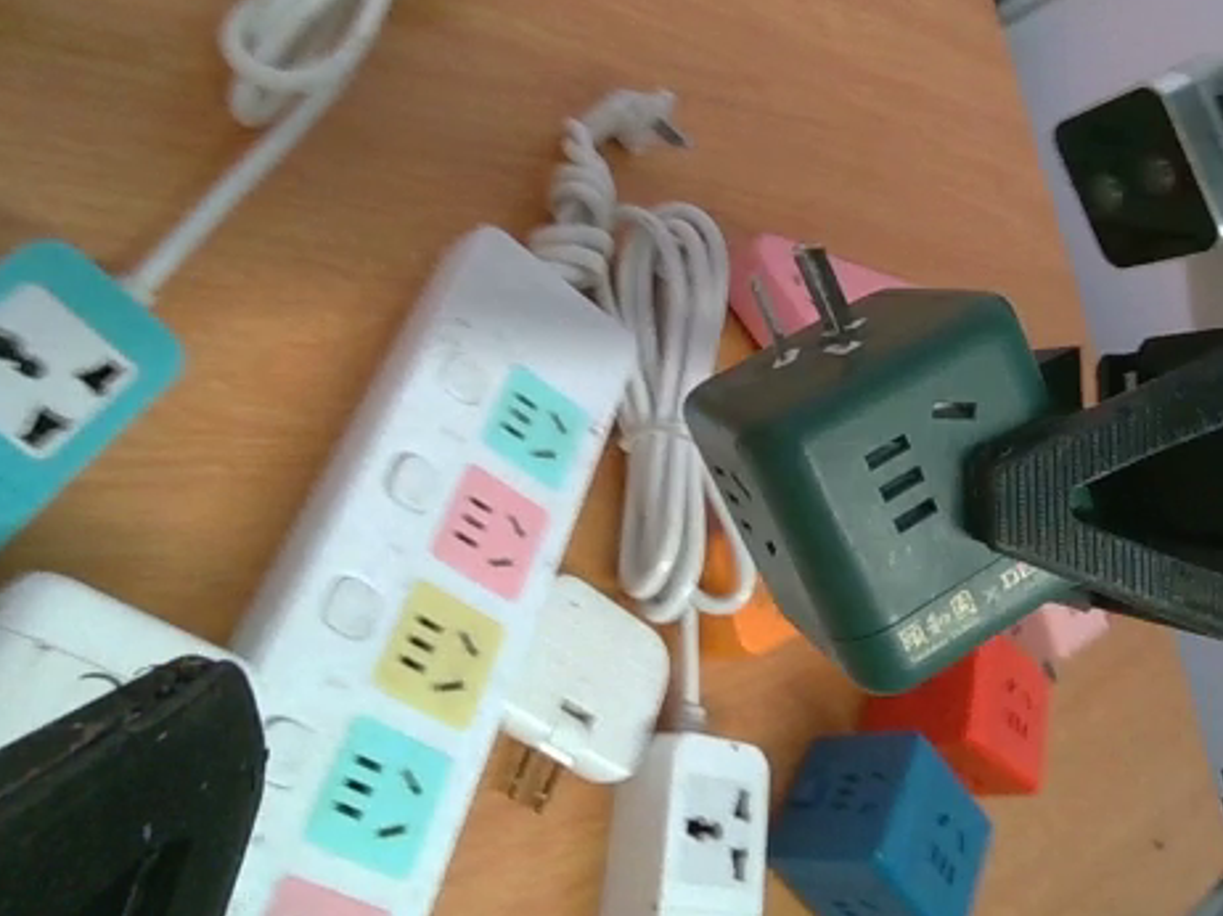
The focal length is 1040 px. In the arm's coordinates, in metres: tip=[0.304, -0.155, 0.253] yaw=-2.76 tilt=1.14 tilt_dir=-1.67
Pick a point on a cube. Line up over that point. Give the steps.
Cube: pixel (880, 488)
Where the gripper would land: (24, 814)
Offset right in the picture ≈ 0.063 m
Offset up in the picture ≈ 0.048 m
Picture right, in the arm's axes = (cos(yaw), sin(yaw)) = (cos(-2.76), sin(-2.76)) = (-0.928, -0.372)
Picture up, in the arm's axes = (-sin(yaw), cos(yaw)) = (0.372, -0.928)
Move = offset right × picture right + offset up × picture up = 0.063 × (-0.928, -0.372) + 0.048 × (0.372, -0.928) = (-0.041, -0.068) m
Goal = tip + move = (0.304, -0.155) + (-0.041, -0.068) = (0.263, -0.223) m
Length of the move = √((-0.041)² + (-0.068)²) = 0.079 m
Already lined up (within 0.02 m)? 0.079 ≥ 0.02, so no
